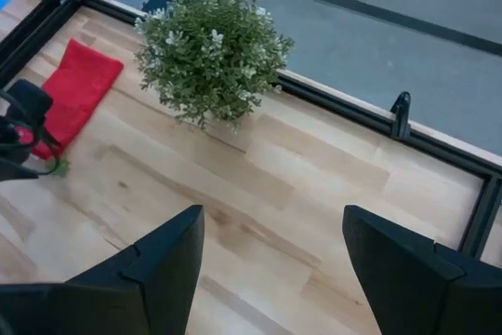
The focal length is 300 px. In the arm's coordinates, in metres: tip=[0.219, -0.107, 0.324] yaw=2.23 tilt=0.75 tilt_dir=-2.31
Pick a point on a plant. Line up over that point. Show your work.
Plant: at (212, 54)
Where the gripper would land: (299, 271)
Error right in the image ≈ -0.081 m
Error up in the image ≈ 0.222 m
Image right, in the arm's axes = (cos(yaw), sin(yaw)) = (cos(2.23), sin(2.23)) = (-0.612, 0.790)
Image up, in the arm's axes = (-sin(yaw), cos(yaw)) = (-0.790, -0.612)
Move = error right * image right + error up * image up = -0.081 * (-0.612, 0.790) + 0.222 * (-0.790, -0.612) = (-0.126, -0.200) m
New position = tip + move = (0.219, -0.107) + (-0.126, -0.200) = (0.093, -0.307) m
Length of the move = sqrt((-0.126)^2 + (-0.200)^2) = 0.236 m
Lined up already (within 0.02 m)? 0.236 >= 0.02, so no
